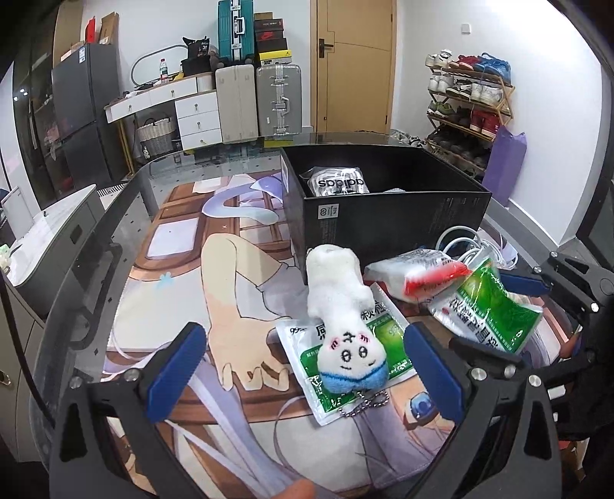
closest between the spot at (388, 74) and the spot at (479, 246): spot at (479, 246)
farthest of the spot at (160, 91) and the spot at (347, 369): spot at (160, 91)
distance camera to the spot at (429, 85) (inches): 49.3
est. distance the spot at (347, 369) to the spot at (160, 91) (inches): 81.8
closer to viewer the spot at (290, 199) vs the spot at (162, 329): spot at (162, 329)
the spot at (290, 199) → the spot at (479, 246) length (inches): 7.0
